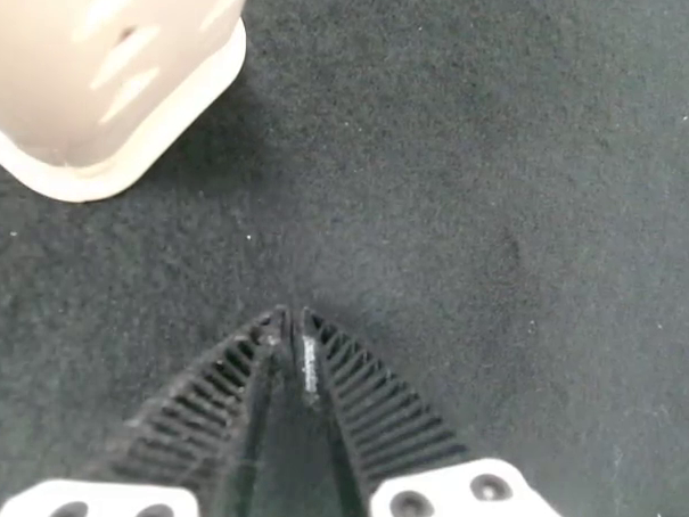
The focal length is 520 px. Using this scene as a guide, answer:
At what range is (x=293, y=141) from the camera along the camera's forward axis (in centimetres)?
14.9

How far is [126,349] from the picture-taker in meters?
0.13

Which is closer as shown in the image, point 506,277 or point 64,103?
point 64,103

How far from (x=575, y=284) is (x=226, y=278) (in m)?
0.12

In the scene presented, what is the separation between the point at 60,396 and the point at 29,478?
0.02 m

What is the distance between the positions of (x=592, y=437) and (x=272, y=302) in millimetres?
119

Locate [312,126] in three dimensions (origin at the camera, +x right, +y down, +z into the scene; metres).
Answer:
(-0.009, -0.039, 0.152)

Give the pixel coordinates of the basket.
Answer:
(101, 104)

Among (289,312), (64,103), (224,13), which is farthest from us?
(289,312)

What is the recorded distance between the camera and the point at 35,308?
12.2 cm

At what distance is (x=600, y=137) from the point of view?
19.0 cm

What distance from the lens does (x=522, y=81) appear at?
180 mm

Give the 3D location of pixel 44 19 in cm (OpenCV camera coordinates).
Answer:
(-3.6, -2.8, 6.1)

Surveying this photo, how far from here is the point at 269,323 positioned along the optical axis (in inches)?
4.96

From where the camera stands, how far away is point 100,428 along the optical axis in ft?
0.41

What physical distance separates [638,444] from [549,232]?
0.08 metres

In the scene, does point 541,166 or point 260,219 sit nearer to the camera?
point 260,219

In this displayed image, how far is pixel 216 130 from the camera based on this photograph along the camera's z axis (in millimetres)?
142
